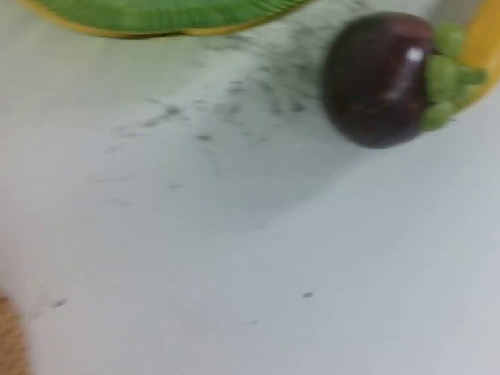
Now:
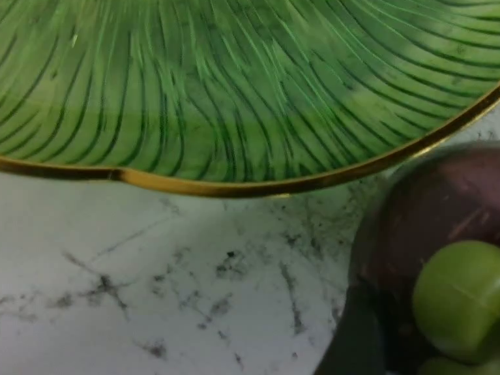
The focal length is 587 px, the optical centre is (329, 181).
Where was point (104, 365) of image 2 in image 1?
[197, 150]
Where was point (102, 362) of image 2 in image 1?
[196, 149]
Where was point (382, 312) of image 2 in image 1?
on the gripper
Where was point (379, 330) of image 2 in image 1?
on the gripper
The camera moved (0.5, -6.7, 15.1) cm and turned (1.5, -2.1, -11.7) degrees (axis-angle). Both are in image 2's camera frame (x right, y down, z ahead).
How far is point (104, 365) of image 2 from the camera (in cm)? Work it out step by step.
Match in image 1: (197, 150)
Lens distortion: small
With the camera's turn undone = (197, 150) rotated by (-1.5, 2.1, 11.7) degrees = (227, 142)
Disparity in y = 142 - 365 = -223 px
Pixels from centre = 142 - 181 = -39 px
Depth = (focal length * move down - pixels from centre * move ahead) / disparity = (587 * (-6.7) - (-39) * 15.1) / (-223) = (-3932.9 - (-588.9)) / (-223) = -3344 / (-223) = 15.0 cm
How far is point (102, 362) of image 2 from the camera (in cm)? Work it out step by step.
Match in image 1: (196, 149)
Lens distortion: small
With the camera's turn undone = (196, 149) rotated by (-1.5, 2.1, 11.7) degrees = (226, 141)
Disparity in y = 141 - 362 = -221 px
Pixels from centre = 141 - 181 = -40 px
Depth = (focal length * move down - pixels from centre * move ahead) / disparity = (587 * (-6.7) - (-40) * 15.1) / (-221) = (-3932.9 - (-604)) / (-221) = -3328.9 / (-221) = 15.1 cm
